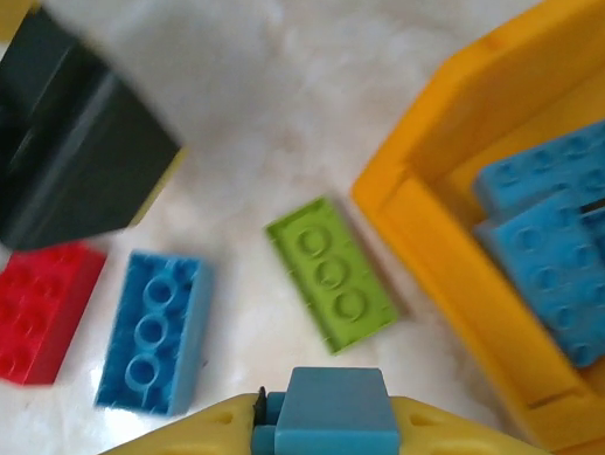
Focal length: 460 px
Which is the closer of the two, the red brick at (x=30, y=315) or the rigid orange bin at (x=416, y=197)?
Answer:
The rigid orange bin is closer.
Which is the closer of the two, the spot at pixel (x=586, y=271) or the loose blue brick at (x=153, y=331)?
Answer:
The spot at pixel (x=586, y=271) is closer.
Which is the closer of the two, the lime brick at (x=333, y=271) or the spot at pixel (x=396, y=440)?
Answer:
The spot at pixel (x=396, y=440) is closer.
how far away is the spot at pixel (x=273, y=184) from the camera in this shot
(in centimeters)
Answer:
I'd say 22.4 cm.
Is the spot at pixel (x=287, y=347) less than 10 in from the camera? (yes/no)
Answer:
Yes.
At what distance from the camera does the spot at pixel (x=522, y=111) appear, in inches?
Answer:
About 7.9 in.
